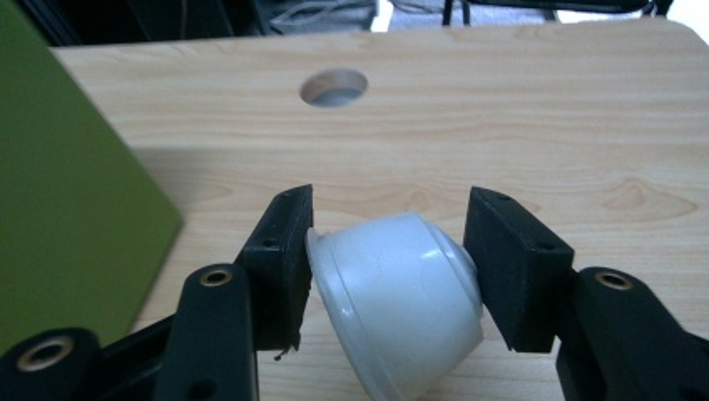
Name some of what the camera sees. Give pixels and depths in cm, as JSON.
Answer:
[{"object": "white plastic cup", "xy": [398, 293], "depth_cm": 7.8}, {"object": "green lid", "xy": [57, 192], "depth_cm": 12.6}]

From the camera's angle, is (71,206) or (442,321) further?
(71,206)

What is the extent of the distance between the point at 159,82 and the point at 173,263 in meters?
0.191

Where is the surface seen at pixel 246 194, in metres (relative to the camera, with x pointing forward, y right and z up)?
(0.205, -0.060, 0.003)

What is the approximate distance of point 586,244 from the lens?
6.25 inches

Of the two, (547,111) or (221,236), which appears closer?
(221,236)

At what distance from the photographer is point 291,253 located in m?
0.077

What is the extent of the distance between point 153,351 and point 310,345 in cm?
8.8

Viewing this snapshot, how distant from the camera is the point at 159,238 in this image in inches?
6.91

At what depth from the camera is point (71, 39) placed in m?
1.165

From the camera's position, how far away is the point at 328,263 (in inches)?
3.23

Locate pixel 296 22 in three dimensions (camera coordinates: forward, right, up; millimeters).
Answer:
(1735, -273, 851)

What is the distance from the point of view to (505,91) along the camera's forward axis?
23.6 cm

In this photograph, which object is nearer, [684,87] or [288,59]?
[684,87]

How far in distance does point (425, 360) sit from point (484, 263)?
0.028 metres

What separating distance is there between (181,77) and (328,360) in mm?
266

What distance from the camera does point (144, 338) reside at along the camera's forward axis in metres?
0.065

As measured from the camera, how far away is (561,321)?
0.072m
